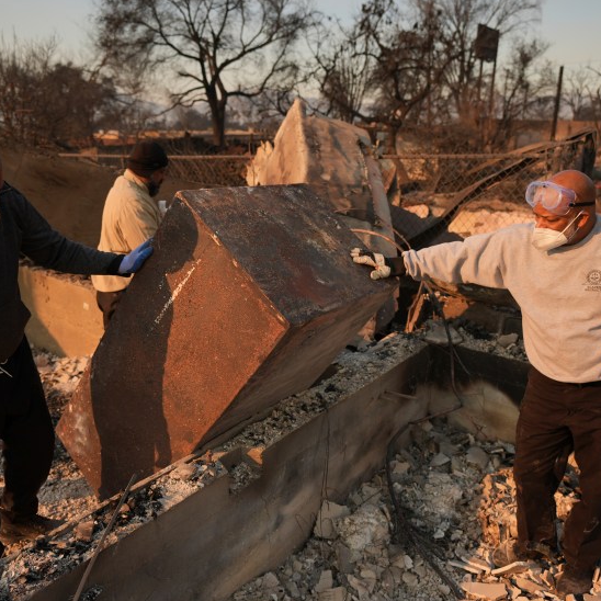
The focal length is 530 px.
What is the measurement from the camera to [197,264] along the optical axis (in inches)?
86.5

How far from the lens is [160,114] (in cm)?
2460

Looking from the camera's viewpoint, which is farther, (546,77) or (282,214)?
(546,77)

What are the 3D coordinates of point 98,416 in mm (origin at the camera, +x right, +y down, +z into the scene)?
(-1024, 586, 2665)

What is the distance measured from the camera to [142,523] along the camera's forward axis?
2.02m

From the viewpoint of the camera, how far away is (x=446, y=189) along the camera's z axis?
12017mm

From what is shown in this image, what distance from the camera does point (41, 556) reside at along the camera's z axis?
1839mm

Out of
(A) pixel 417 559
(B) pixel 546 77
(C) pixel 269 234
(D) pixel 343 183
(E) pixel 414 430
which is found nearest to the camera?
(C) pixel 269 234

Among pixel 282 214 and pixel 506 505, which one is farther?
pixel 506 505

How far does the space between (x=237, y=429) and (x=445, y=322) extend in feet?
6.09

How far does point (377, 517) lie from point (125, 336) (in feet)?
6.10

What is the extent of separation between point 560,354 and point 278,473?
1483mm

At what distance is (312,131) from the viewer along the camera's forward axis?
4965mm

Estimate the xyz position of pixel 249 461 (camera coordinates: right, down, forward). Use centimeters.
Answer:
(-25, 78, 256)

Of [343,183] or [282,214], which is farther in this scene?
[343,183]

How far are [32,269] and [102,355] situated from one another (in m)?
4.03

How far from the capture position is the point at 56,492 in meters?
3.39

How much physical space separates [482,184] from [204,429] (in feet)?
12.4

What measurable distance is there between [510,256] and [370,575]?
181cm

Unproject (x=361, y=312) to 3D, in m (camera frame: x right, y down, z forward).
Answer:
(0.29, 0.06, 2.58)

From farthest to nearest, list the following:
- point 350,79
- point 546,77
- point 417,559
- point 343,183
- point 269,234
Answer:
point 546,77 → point 350,79 → point 343,183 → point 417,559 → point 269,234

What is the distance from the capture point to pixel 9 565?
1.79 metres

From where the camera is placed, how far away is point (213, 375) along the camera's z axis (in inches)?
88.3
